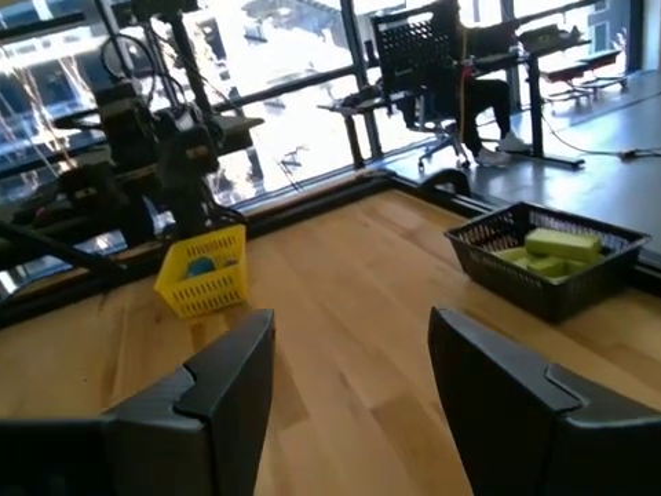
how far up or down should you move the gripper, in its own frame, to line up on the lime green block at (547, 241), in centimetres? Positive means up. -9.2
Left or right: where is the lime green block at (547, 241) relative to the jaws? right
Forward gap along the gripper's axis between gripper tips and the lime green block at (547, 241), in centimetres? 31.8
